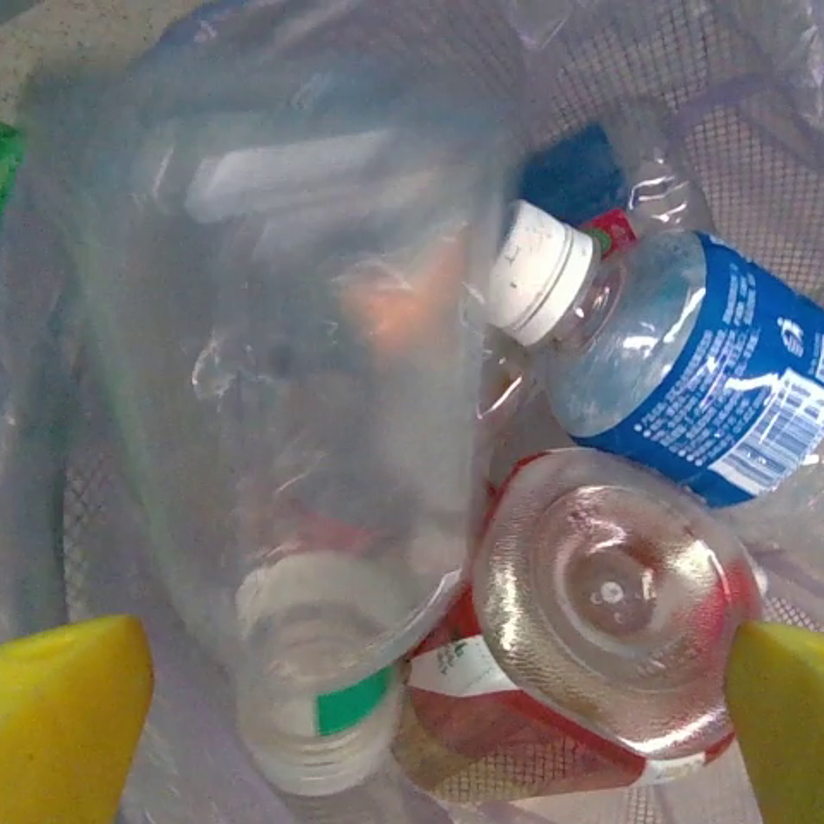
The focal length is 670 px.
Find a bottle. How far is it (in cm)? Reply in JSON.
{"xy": [685, 364], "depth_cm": 15.0}
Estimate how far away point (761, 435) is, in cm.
15.6
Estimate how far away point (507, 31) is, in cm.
15.6
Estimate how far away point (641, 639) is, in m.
0.144
